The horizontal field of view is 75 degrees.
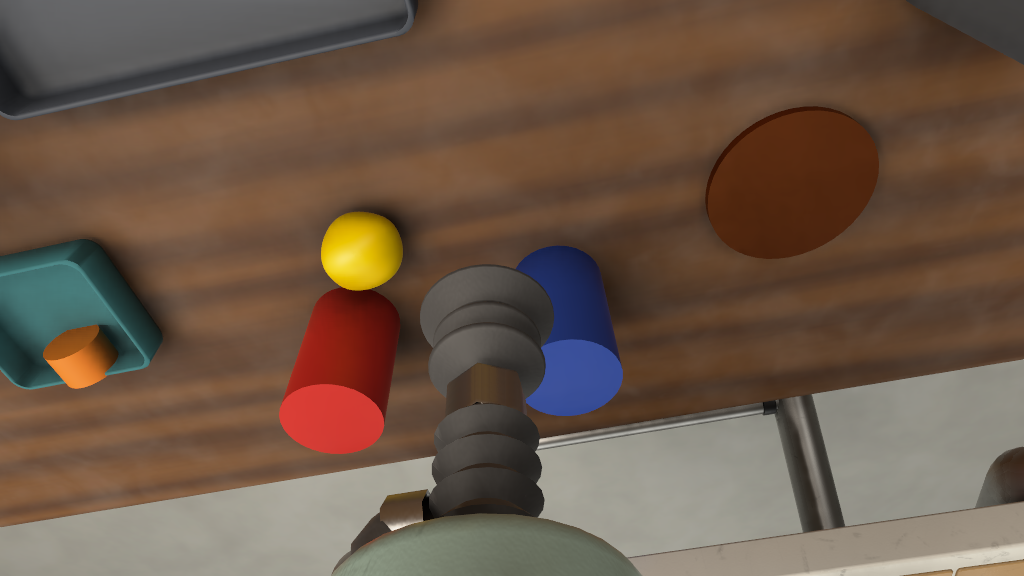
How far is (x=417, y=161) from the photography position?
38.9 centimetres

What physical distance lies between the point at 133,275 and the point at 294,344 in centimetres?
11.1

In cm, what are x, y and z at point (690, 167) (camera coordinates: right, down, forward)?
(10.6, -7.1, 39.6)

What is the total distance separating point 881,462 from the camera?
73.01 inches

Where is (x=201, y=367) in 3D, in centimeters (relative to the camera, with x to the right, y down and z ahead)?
(-22.5, 5.8, 48.3)

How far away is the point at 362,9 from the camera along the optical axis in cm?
33.4

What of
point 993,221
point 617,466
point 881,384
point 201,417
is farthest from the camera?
point 617,466

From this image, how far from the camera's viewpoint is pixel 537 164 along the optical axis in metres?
0.39

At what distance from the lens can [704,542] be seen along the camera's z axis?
2073mm

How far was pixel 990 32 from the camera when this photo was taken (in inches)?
10.73

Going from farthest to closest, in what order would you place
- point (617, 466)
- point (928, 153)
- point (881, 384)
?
point (617, 466)
point (881, 384)
point (928, 153)

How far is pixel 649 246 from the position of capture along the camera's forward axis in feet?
1.41

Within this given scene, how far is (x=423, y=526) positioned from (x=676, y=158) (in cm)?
35.4

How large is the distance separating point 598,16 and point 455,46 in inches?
2.97

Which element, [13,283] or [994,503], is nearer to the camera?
[994,503]

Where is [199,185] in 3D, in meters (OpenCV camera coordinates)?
(-0.185, -0.061, 0.395)

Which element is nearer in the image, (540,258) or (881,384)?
(540,258)

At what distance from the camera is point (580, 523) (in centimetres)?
199.4

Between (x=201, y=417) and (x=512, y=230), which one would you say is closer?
(x=512, y=230)

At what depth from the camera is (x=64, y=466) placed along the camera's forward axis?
546 mm

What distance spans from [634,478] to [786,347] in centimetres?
147.4

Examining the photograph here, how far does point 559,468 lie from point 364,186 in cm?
155.5

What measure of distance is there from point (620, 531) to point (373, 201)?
1850 mm
